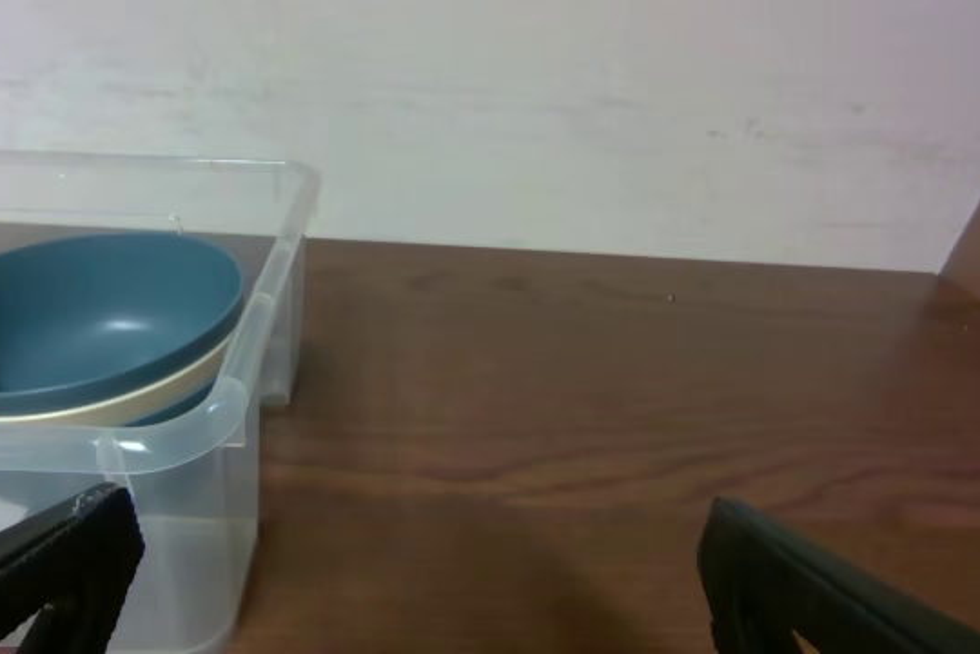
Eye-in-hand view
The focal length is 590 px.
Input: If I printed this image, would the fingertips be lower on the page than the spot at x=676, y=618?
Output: No.
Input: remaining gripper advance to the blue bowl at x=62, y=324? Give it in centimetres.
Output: 24.9 centimeters.
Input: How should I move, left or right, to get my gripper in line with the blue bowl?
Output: Left.
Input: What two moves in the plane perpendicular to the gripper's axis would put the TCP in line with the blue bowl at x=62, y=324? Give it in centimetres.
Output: Left: 21.2 centimeters; down: 7.6 centimeters.
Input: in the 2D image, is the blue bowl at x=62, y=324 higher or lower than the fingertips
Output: Higher.
